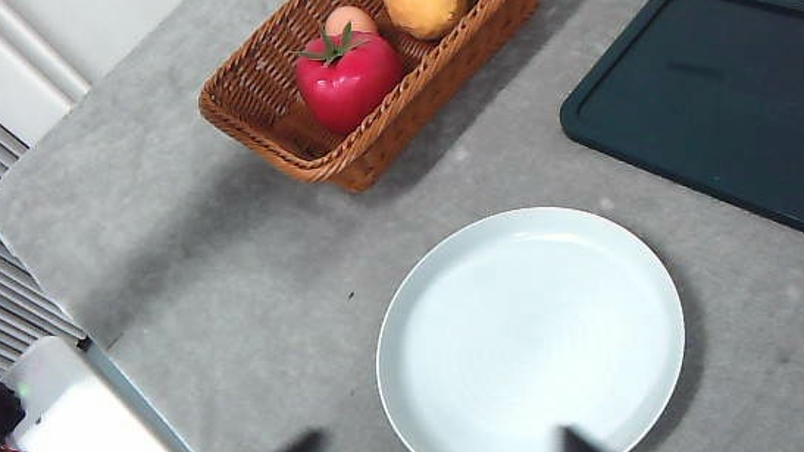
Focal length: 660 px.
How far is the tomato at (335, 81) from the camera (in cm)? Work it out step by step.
True size ≈ 7.9 cm
Opposite edges: (309, 108), (380, 37)
Size in the image = √((380 − 309)² + (108 − 37)²) = 100 px
Depth = focal length × true size / size in the image = 660 × 7.9 / 100 = 52.1 cm
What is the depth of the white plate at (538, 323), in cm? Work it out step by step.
True size ≈ 18.4 cm
Opposite edges: (388, 415), (671, 281)
Size in the image = √((671 − 388)² + (415 − 281)²) = 313 px
Depth = focal length × true size / size in the image = 660 × 18.4 / 313 = 38.8 cm
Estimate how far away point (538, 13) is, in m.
0.55
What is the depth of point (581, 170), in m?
0.46
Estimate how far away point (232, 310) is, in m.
0.51
